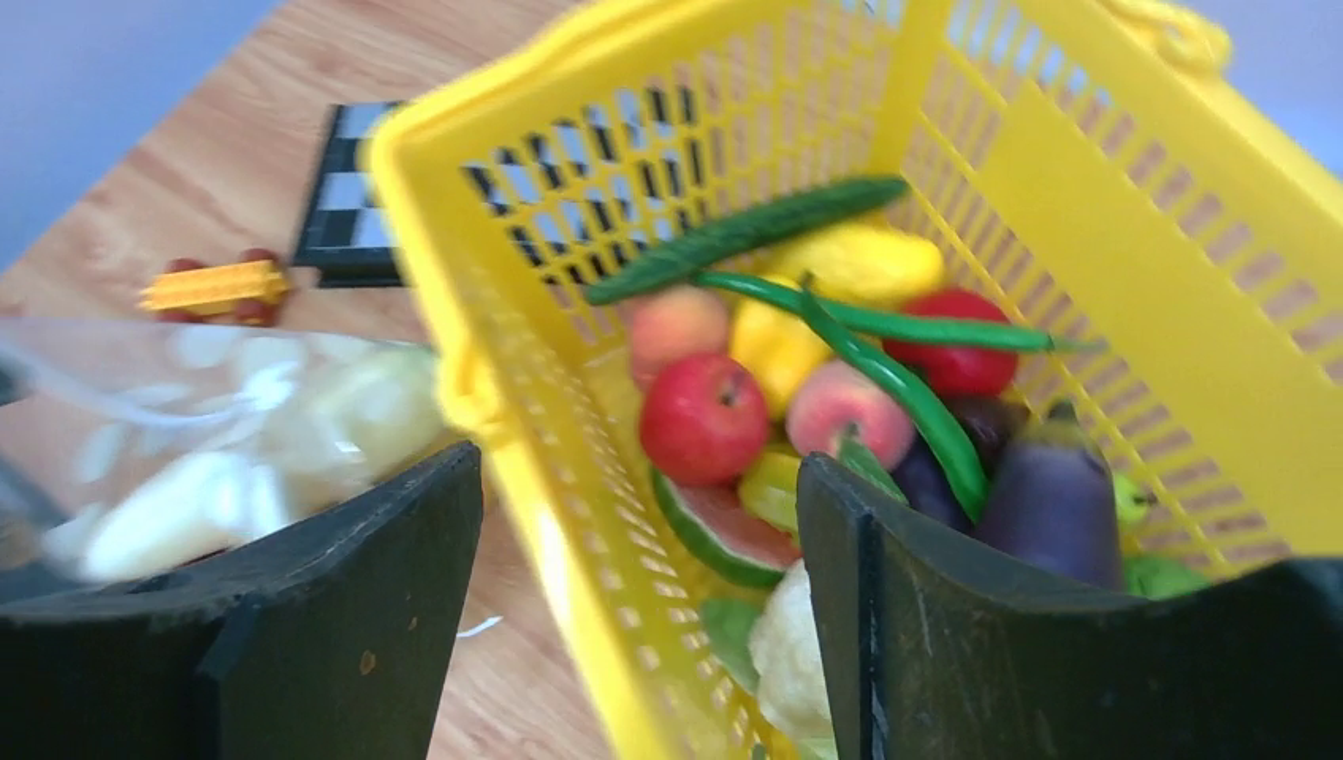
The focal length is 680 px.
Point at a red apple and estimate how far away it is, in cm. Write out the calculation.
Pixel: (700, 415)
Opposite edges: (661, 471), (745, 370)
Size in the image = sqrt((745 - 661)**2 + (471 - 370)**2) = 131 px
Actual size ~ 7.6 cm
Depth = focal length * actual size / size in the image = 680 * 7.6 / 131 = 39.5 cm
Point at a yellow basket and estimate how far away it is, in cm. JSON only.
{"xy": [1110, 239], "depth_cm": 32.9}
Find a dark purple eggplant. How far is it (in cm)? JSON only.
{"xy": [1055, 501], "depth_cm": 31.7}
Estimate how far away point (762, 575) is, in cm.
40.3
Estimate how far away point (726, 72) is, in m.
0.339
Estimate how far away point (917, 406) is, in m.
0.357
